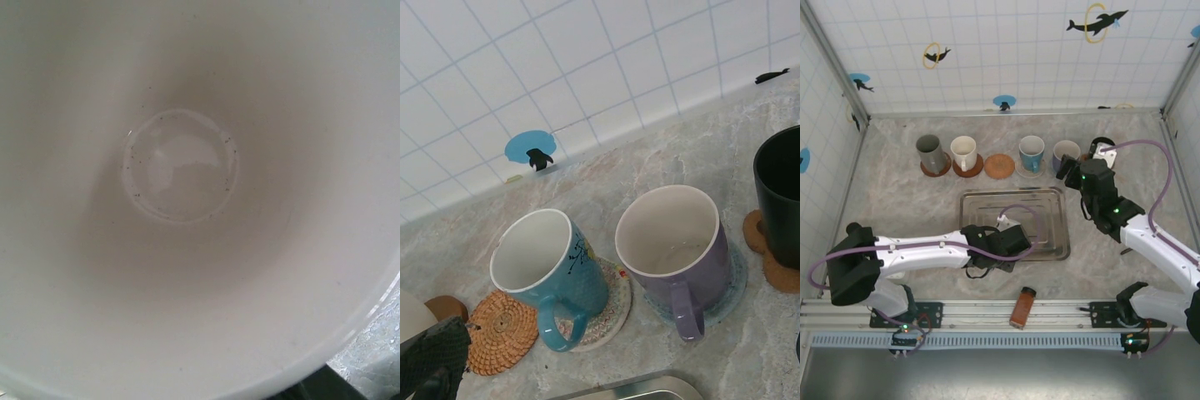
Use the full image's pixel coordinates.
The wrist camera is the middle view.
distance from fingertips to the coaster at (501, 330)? About 33.6 centimetres
